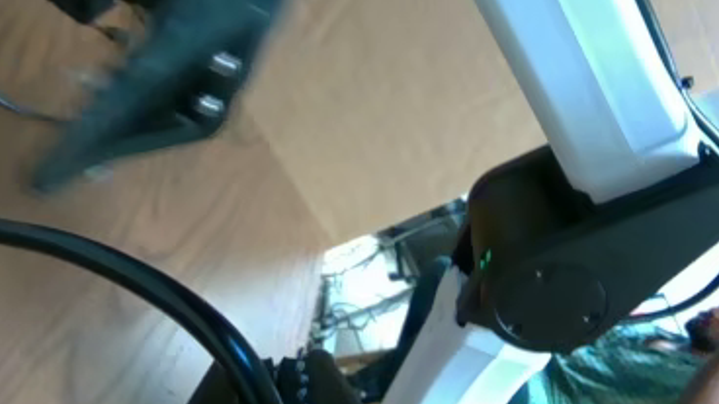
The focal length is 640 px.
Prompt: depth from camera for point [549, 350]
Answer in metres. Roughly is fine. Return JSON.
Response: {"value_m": 0.34}

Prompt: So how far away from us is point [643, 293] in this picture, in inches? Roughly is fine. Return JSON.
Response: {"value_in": 12}

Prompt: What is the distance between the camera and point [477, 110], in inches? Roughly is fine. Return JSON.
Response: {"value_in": 36}

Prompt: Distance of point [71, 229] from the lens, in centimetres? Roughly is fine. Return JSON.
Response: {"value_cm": 50}

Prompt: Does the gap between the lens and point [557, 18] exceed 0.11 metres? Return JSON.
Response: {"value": true}

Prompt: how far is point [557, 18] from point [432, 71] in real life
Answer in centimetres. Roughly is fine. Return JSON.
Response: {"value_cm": 63}

